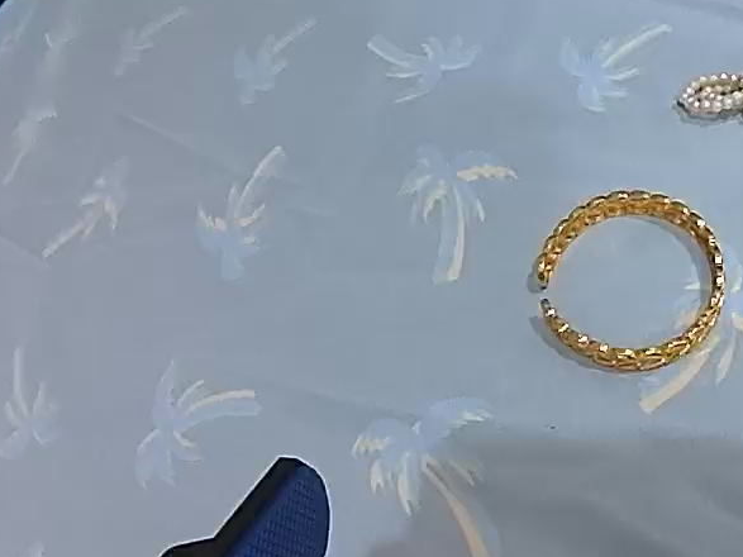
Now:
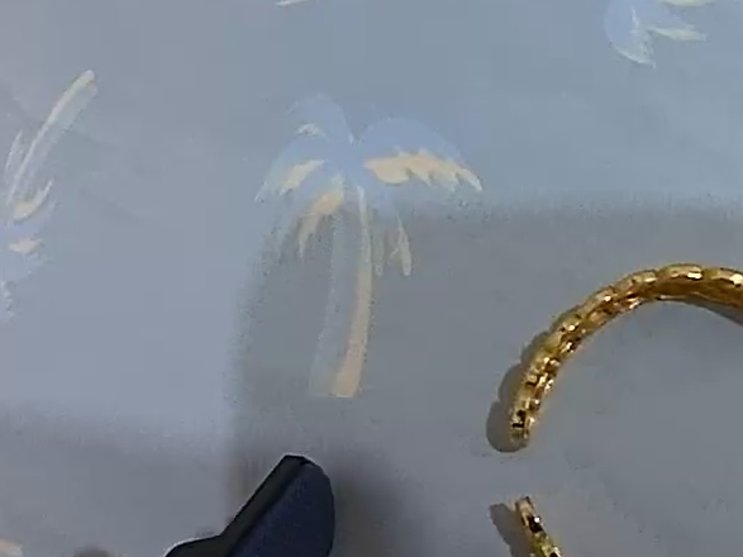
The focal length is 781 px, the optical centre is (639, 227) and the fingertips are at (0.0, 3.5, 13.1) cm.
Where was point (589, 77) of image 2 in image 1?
[570, 120]
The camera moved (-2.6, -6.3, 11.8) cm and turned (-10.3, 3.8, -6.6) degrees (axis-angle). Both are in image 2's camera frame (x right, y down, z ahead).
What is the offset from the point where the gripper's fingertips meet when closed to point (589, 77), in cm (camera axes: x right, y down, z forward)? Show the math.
Same point in image 1: (570, 120)
Lens distortion: small
Without the rotation = (570, 120) rotated by (10.3, -3.8, 6.6) degrees = (535, -40)
Disparity in y = -40 - 77 = -117 px
Pixels from centre = -40 - 227 = -267 px
Depth = (focal length · move down - pixels from centre · move ahead) / disparity = (781 · (-6.3) - (-267) · 11.8) / (-117) = (-4920.3 - (-3150.6)) / (-117) = -1769.7 / (-117) = 15.1 cm
Right of the camera = (x - centre x) · depth / focal length = (589 - 639) · 15.1 / 781 = -1.0 cm
Down from the camera = (y - centre y) · depth / focal length = (77 - 227) · 15.1 / 781 = -2.9 cm
Offset = (right, down, depth) - fingertips = (-1.0, -2.9, 15.1) - (0.0, 3.5, 13.1) = (-1.0, -6.4, 2.0) cm
Between the fingers? no
